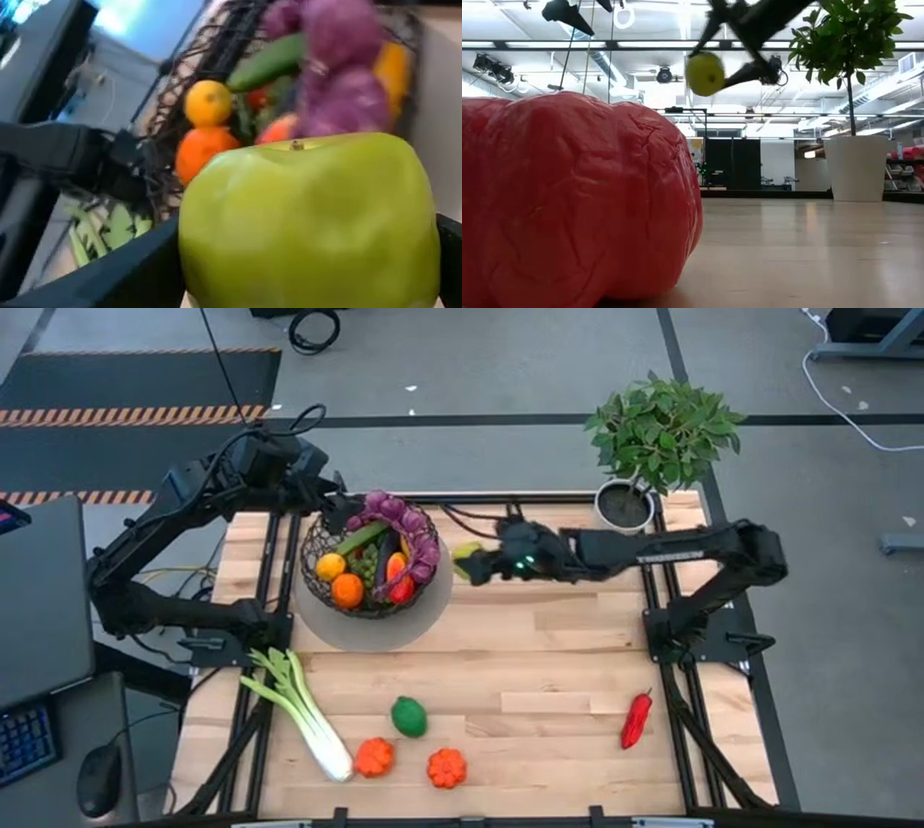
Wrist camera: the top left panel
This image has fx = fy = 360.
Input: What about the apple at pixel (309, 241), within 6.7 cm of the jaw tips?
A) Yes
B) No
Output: A
